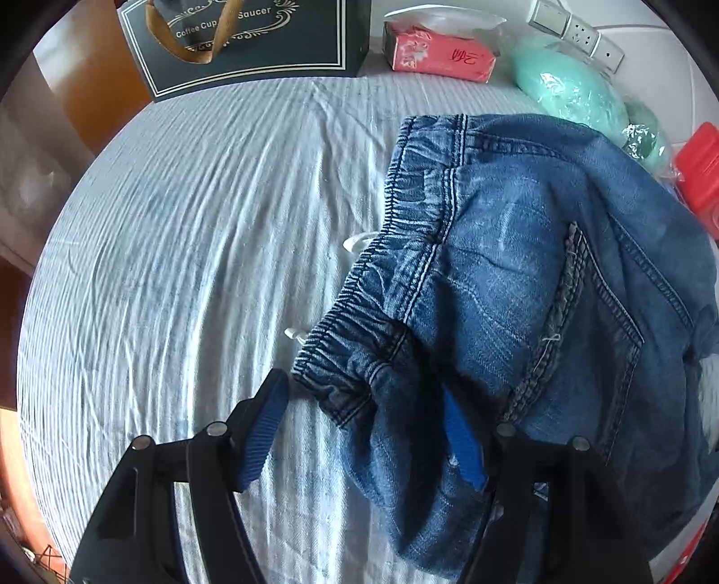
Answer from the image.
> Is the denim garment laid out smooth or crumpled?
Crumpled
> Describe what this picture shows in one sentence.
A two-armed gripper reaches toward a blue denim garment with an elastic waistband lying on a cloth-covered surface, with a dark gift bag, a red packet and green plastic-wrapped items behind it.
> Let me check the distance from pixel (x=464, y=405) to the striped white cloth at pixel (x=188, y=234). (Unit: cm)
17.8
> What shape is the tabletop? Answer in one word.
Round
